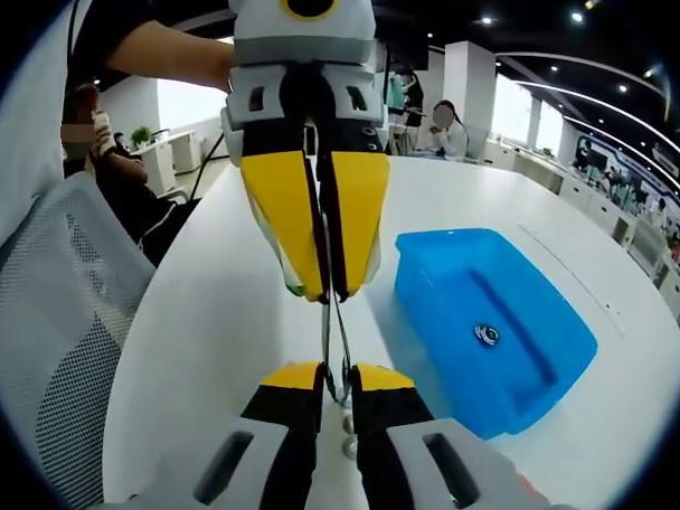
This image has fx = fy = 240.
Work out how far the surface at column 425, row 339 is from the camera's viewpoint. (Unit: mm)
Answer: 160 mm
Along the viewing direction, how far away is the surface at column 509, row 167? (Unit: mm)
Answer: 2264 mm
I want to know how far the surface at column 200, row 293 is from the camera. (Unit: mm)
Answer: 196 mm
